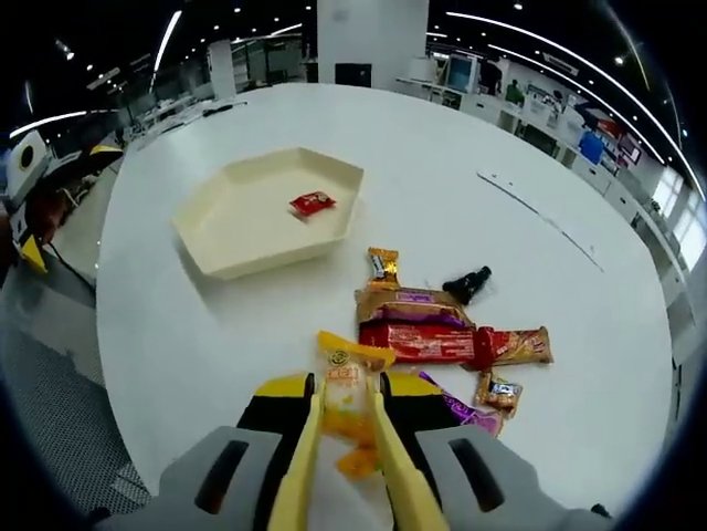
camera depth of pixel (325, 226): 22.7 cm
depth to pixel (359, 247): 21.8 cm
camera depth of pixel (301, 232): 22.2 cm
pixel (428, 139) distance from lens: 41.9 cm
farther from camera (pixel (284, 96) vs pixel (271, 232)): pixel (284, 96)
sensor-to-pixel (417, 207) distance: 26.0 cm
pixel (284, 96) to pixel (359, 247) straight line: 98.9 cm
